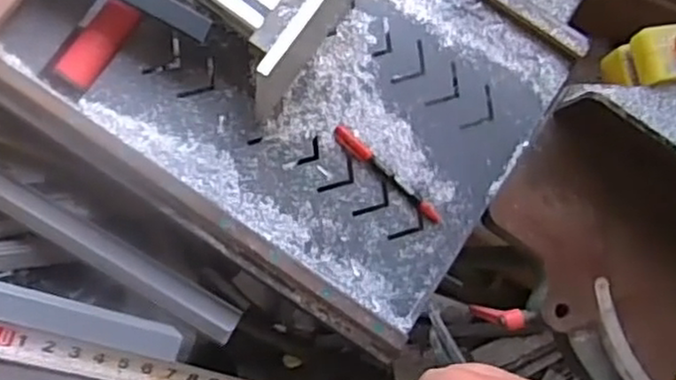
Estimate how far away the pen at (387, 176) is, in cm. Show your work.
Edge pixels: (334, 129), (438, 224)
Real size across the view ≈ 14.4 cm
Size in the image = √((438 - 334)² + (224 - 129)²) = 141 px
Focal length ≈ 700 px
Distance = focal length · real size / size in the image = 700 · 14.4 / 141 = 71.5 cm
